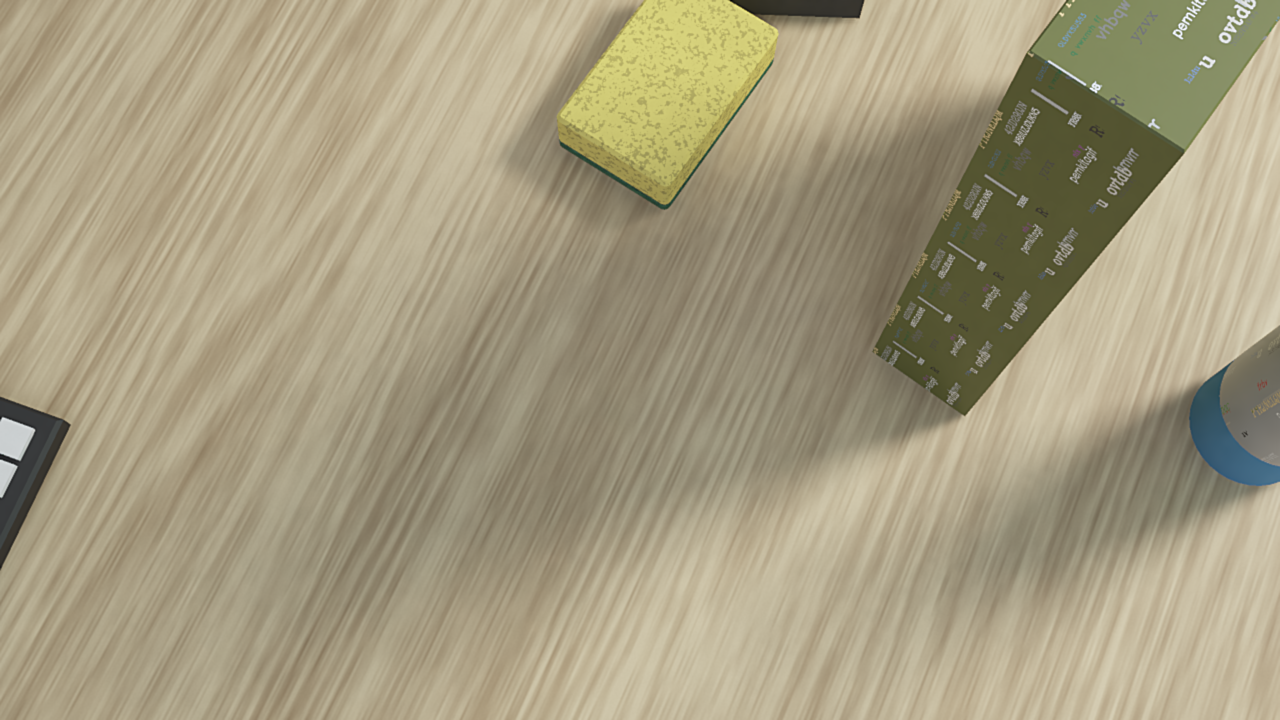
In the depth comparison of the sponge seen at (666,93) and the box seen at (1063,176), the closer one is the box.
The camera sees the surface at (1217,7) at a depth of forty-five centimetres.
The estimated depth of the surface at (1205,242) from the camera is seventy-six centimetres.
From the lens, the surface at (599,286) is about seventy-five centimetres away.
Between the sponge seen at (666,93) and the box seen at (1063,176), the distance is twenty-nine centimetres.
